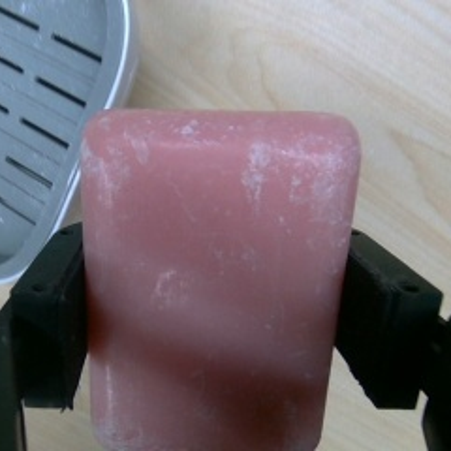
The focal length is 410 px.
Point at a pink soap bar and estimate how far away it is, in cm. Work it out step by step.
Location: (218, 190)
Endpoints: (87, 280), (341, 280)
Apparent size = 341 - 87 = 254 px
Actual size ~ 4.9 cm
Depth = focal length * actual size / apparent size = 410 * 4.9 / 254 = 7.9 cm
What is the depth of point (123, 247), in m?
0.077
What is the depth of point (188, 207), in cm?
7.3
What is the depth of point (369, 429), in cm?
22.5
